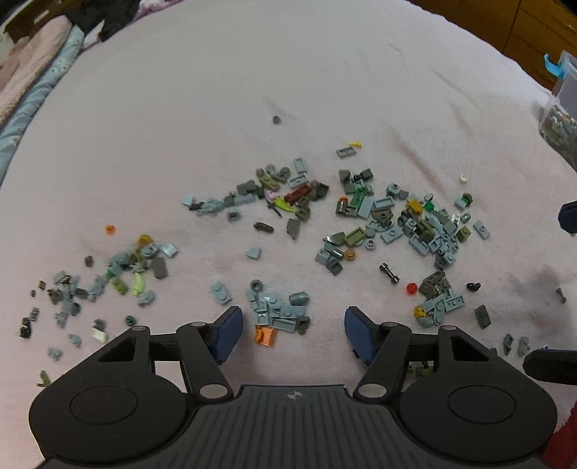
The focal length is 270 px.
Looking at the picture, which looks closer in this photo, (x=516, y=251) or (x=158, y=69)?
(x=516, y=251)

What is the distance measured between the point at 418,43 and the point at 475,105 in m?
0.22

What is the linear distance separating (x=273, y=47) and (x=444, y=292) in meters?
0.41

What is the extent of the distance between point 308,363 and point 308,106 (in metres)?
0.24

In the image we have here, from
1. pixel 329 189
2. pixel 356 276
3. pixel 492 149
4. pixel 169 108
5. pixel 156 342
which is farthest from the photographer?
pixel 169 108

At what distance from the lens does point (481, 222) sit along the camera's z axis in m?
0.19

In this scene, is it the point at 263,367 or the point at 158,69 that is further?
the point at 158,69

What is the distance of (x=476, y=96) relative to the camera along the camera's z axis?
0.917 ft

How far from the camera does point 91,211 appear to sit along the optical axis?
0.22m

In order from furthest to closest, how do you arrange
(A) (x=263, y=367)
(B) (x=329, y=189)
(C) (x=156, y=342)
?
(B) (x=329, y=189), (A) (x=263, y=367), (C) (x=156, y=342)

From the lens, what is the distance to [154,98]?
0.990 ft

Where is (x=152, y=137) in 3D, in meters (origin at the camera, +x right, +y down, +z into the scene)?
(-0.161, -0.124, 0.257)

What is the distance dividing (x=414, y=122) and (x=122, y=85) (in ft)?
1.60

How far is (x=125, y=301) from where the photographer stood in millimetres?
176

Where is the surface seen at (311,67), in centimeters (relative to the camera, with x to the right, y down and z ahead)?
(2.2, -23.8, 30.1)

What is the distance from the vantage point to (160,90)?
0.31m

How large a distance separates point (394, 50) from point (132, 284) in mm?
482

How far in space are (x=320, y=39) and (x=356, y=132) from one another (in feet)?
0.88

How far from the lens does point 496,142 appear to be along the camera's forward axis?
9.28 inches

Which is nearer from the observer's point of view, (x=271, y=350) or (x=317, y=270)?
(x=271, y=350)

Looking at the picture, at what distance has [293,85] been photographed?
279 millimetres

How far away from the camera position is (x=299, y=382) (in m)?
0.15

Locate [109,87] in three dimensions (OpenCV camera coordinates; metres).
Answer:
(-0.363, -0.312, 0.365)
